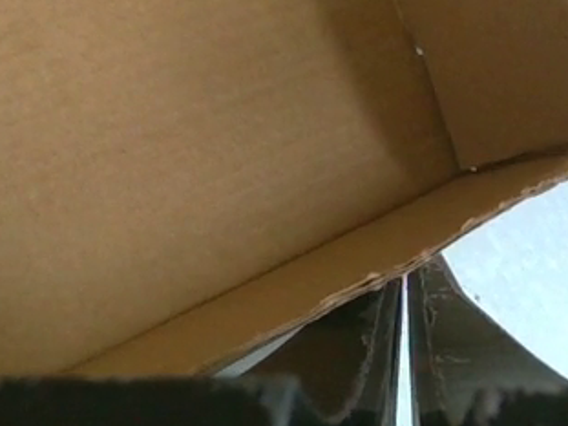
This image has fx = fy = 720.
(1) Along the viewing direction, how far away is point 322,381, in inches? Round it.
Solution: 3in
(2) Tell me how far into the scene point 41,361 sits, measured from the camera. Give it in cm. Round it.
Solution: 14cm
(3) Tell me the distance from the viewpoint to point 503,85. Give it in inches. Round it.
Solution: 5in
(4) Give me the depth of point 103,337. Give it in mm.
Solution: 139mm
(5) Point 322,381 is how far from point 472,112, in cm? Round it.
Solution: 8cm
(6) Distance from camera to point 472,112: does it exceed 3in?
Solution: Yes
